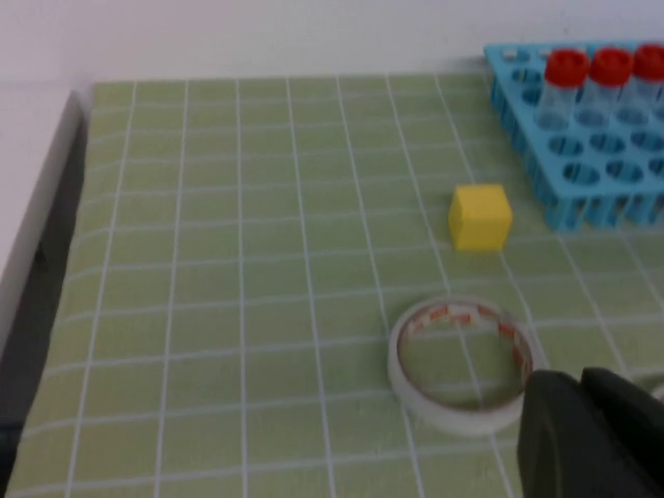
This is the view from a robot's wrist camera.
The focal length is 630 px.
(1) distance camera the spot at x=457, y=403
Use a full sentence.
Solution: Looking through the camera, the spot at x=457, y=403 is about 15.7 inches away.
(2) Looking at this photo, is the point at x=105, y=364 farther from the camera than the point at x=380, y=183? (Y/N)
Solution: N
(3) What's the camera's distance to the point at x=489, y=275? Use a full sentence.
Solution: Along the camera's viewing axis, the point at x=489, y=275 is 18.5 inches out.
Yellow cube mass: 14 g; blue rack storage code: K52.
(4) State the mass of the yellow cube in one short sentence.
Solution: The yellow cube has a mass of 14 g.
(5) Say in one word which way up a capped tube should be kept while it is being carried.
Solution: Upright
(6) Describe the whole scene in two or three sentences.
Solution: A green surface marked with pale grid lines holds a yellow cube and a white ring-shaped object. A blue rack with some red-capped tubes stands at the upper right. Part of a dark gripper shows at the lower right.
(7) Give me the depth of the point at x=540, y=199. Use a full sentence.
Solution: The point at x=540, y=199 lies at roughly 20.7 inches from the camera.
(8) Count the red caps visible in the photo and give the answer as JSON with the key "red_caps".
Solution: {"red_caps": 3}
